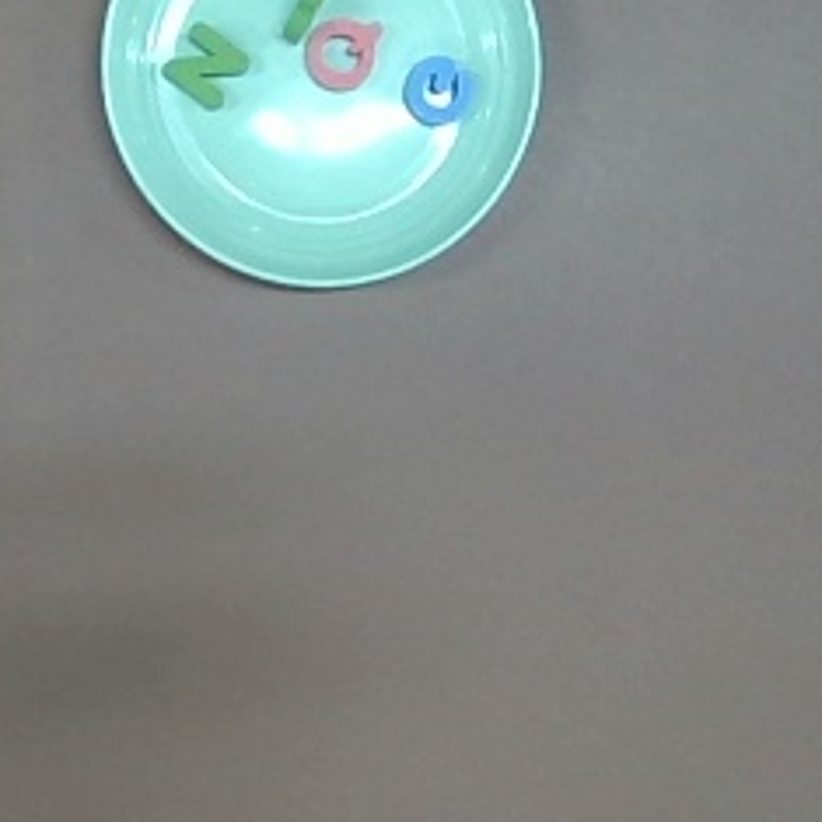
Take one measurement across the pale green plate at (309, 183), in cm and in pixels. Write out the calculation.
Real size ≈ 19.8 cm
Edges: (103, 64), (540, 64)
Apparent size = 540 − 103 = 437 px
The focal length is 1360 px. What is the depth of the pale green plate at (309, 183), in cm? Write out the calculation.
Depth = focal length × real size / apparent size = 1360 × 19.8 / 437 = 61.6 cm
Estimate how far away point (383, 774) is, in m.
0.664
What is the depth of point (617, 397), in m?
0.653
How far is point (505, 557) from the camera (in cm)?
65.8
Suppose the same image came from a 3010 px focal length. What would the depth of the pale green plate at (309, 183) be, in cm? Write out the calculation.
Depth = focal length × real size / apparent size = 3010 × 19.8 / 437 = 136.4 cm
